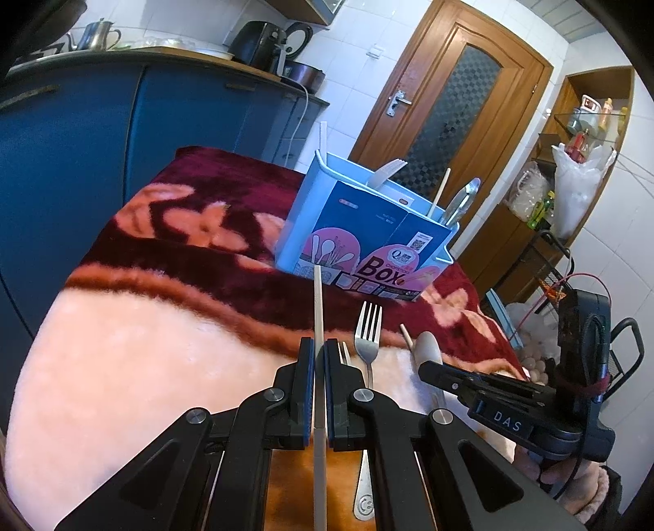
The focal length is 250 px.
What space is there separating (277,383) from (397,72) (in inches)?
64.39

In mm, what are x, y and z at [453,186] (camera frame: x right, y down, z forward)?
(808, -567, 1327)

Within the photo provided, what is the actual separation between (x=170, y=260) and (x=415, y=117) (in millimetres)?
1510

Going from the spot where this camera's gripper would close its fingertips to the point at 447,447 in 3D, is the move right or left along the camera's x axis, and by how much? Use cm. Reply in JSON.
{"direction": "right", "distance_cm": 3.5}

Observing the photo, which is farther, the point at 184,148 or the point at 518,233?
the point at 518,233

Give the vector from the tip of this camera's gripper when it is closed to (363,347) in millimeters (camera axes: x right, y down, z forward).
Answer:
(35, 24, 76)

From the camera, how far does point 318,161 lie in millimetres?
194

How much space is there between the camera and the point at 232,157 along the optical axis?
0.428m

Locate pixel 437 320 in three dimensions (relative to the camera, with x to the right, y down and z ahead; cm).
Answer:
(14.7, 5.3, 29.2)

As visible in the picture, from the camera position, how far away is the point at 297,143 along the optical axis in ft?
4.443

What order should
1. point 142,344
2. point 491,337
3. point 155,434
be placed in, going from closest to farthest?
point 155,434
point 142,344
point 491,337

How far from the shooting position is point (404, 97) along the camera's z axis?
3.686ft

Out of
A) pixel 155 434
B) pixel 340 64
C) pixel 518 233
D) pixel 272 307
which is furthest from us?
pixel 340 64

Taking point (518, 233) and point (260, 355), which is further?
point (518, 233)

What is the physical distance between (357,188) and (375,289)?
0.125m

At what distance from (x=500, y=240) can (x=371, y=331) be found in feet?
3.958

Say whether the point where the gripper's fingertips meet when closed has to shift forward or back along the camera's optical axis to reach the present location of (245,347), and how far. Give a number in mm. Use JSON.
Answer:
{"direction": "forward", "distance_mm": 34}

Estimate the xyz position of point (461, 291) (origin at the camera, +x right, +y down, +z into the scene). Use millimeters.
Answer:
(252, 23, 405)

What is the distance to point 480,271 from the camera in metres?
1.112

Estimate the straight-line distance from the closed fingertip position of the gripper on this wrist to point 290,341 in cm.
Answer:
6.0

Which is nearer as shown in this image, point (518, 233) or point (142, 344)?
point (142, 344)

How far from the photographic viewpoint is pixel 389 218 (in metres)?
0.201

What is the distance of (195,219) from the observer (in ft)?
0.829

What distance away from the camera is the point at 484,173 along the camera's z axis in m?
1.208

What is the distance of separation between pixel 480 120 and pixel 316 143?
41.45 inches

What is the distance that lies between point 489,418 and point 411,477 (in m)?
0.108

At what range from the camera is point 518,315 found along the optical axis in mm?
563
